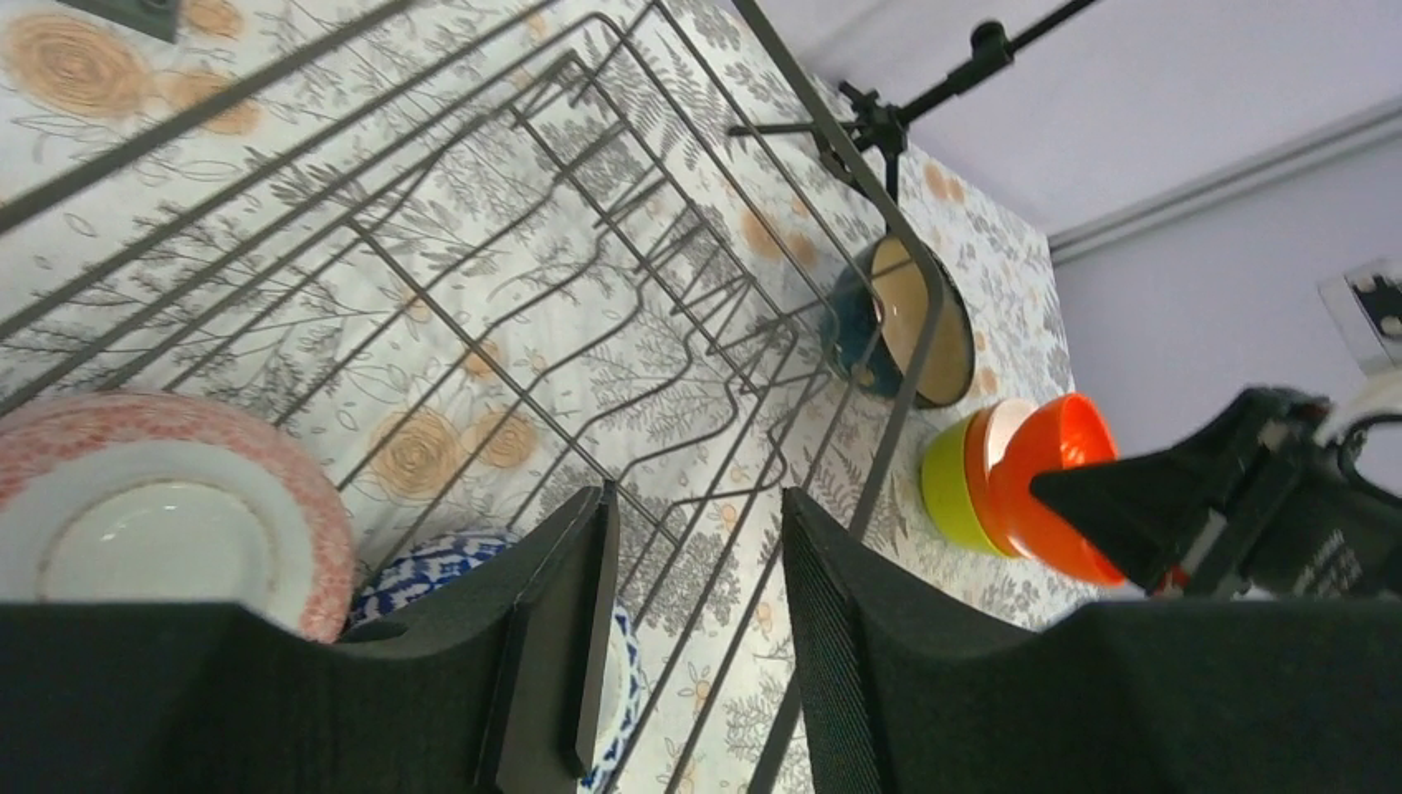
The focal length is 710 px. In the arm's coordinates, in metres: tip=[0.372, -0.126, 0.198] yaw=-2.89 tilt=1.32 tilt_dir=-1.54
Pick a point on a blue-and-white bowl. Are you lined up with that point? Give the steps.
Blue-and-white bowl: at (455, 553)
Going straight down, the gripper lands at: (430, 566)
Gap right in the image ≈ 0.005 m
Gap up in the image ≈ 0.004 m
Image right, in the arm's axes = (cos(yaw), sin(yaw)) = (cos(-2.89), sin(-2.89)) = (-0.969, -0.249)
Image up, in the arm's axes = (-sin(yaw), cos(yaw)) = (0.249, -0.969)
Move = gap right * image right + gap up * image up = 0.005 * (-0.969, -0.249) + 0.004 * (0.249, -0.969) = (-0.004, -0.005) m
New position = tip + move = (0.372, -0.126) + (-0.004, -0.005) = (0.368, -0.131) m
Distance to move = sqrt((-0.004)^2 + (-0.005)^2) = 0.006 m
Lined up (within 0.02 m)? 0.006 < 0.02, so yes
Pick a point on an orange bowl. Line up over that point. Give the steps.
Orange bowl: at (1063, 439)
Going straight down, the gripper lands at: (430, 566)
Gap right in the image ≈ 0.321 m
Gap up in the image ≈ 0.092 m
Image right, in the arm's axes = (cos(yaw), sin(yaw)) = (cos(-2.89), sin(-2.89)) = (-0.969, -0.249)
Image up, in the arm's axes = (-sin(yaw), cos(yaw)) = (0.249, -0.969)
Move = gap right * image right + gap up * image up = 0.321 * (-0.969, -0.249) + 0.092 * (0.249, -0.969) = (-0.288, -0.169) m
New position = tip + move = (0.372, -0.126) + (-0.288, -0.169) = (0.084, -0.295) m
Distance to move = sqrt((-0.288)^2 + (-0.169)^2) = 0.334 m
Lined up before the move (within 0.02 m)? 0.334 >= 0.02, so no
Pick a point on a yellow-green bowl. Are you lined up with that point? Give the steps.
Yellow-green bowl: at (941, 467)
Going straight down, the gripper lands at: (430, 566)
Gap right in the image ≈ 0.365 m
Gap up in the image ≈ 0.106 m
Image right, in the arm's axes = (cos(yaw), sin(yaw)) = (cos(-2.89), sin(-2.89)) = (-0.969, -0.249)
Image up, in the arm's axes = (-sin(yaw), cos(yaw)) = (0.249, -0.969)
Move = gap right * image right + gap up * image up = 0.365 * (-0.969, -0.249) + 0.106 * (0.249, -0.969) = (-0.327, -0.194) m
New position = tip + move = (0.372, -0.126) + (-0.327, -0.194) = (0.045, -0.320) m
Distance to move = sqrt((-0.327)^2 + (-0.194)^2) = 0.380 m
Lined up (within 0.02 m)? 0.380 >= 0.02, so no
